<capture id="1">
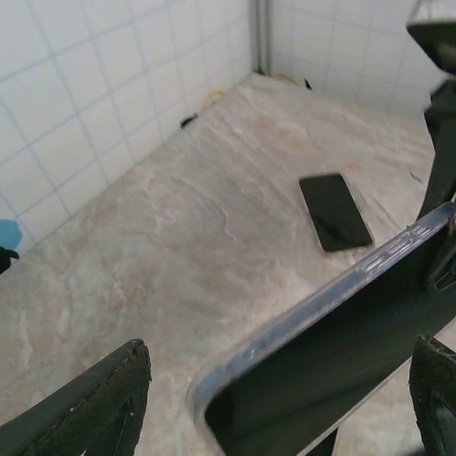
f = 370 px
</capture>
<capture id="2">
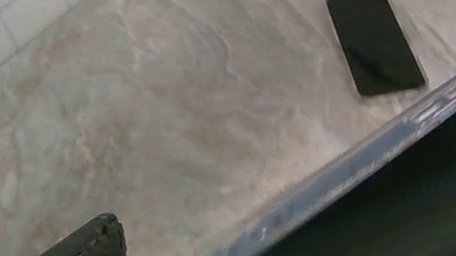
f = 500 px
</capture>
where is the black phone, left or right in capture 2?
right
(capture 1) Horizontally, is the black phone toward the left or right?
right
